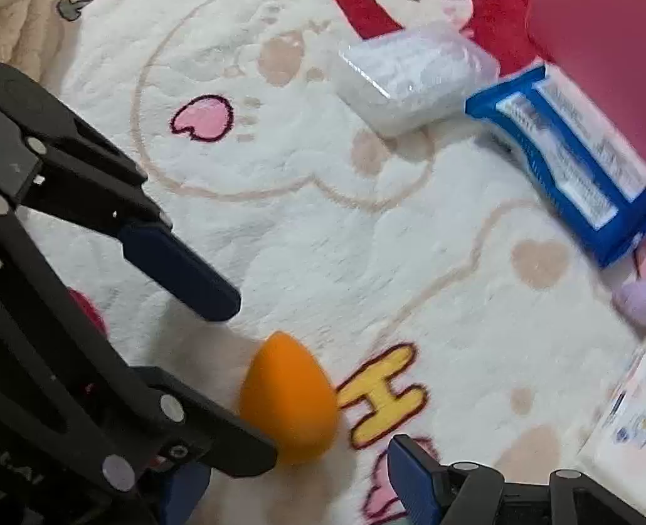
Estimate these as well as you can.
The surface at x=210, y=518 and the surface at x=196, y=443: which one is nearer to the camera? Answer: The surface at x=196, y=443.
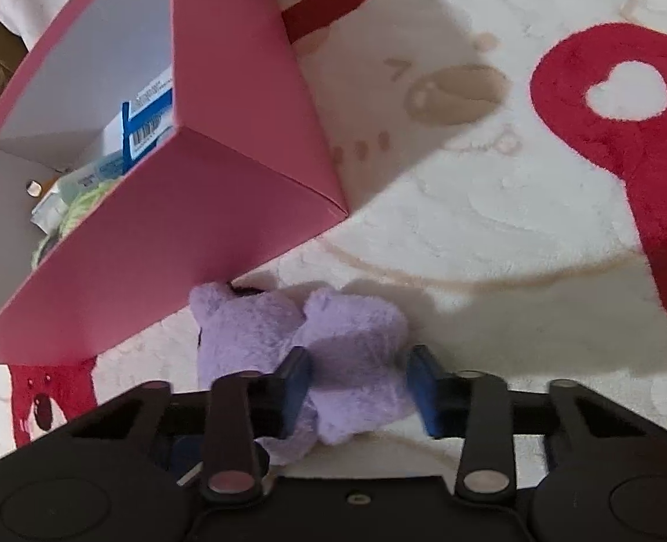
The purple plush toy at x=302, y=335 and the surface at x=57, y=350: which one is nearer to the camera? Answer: The purple plush toy at x=302, y=335.
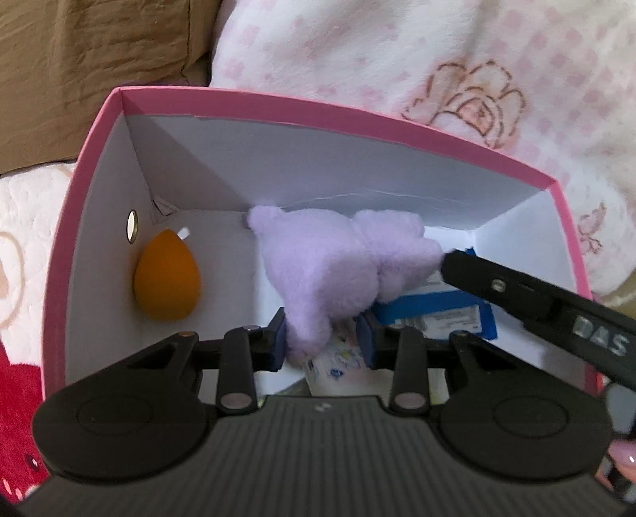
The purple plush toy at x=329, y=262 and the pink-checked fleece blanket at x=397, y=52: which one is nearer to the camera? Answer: The purple plush toy.
